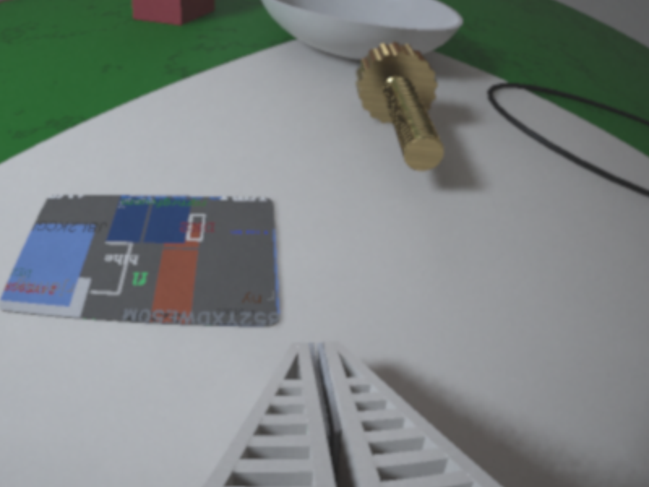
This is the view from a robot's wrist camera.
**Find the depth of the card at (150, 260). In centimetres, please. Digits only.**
12.5

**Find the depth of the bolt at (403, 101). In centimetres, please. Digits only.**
17.0

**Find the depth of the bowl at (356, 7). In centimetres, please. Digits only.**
31.2

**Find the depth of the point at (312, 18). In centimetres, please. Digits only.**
21.6

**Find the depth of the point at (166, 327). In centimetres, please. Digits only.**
11.1

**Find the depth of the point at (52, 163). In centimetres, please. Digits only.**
15.1

